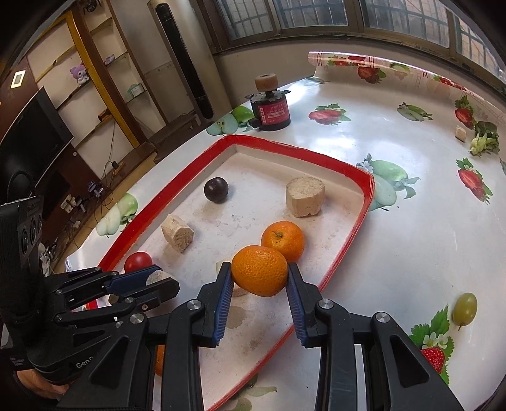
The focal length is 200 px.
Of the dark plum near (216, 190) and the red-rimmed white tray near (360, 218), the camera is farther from the dark plum.
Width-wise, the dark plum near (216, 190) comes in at 0.029 metres.
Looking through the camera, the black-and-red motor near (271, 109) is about 0.266 metres away.
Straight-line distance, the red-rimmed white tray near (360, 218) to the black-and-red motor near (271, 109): 0.218 metres.
